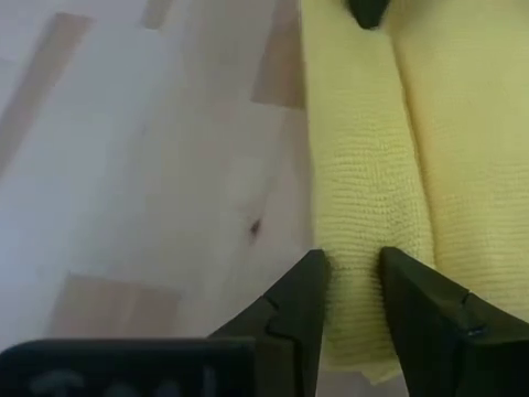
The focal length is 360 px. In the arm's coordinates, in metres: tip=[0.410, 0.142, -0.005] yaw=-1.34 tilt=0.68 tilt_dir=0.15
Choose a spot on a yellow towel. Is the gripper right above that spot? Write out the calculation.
Yellow towel: at (467, 95)
Where the gripper would land: (351, 260)
Error right in the picture ~ 0.044 m
Error up in the picture ~ 0.060 m
Picture right, in the arm's axes = (cos(yaw), sin(yaw)) = (cos(-1.34), sin(-1.34)) = (0.229, -0.973)
Picture up, in the arm's axes = (-sin(yaw), cos(yaw)) = (0.973, 0.229)
Move = error right * picture right + error up * picture up = 0.044 * (0.229, -0.973) + 0.060 * (0.973, 0.229) = (0.068, -0.029) m
Goal = tip + move = (0.410, 0.142) + (0.068, -0.029) = (0.478, 0.113) m
Distance to move = sqrt(0.068**2 + (-0.029)**2) = 0.074 m
Lined up (within 0.02 m)? 0.074 >= 0.02, so no
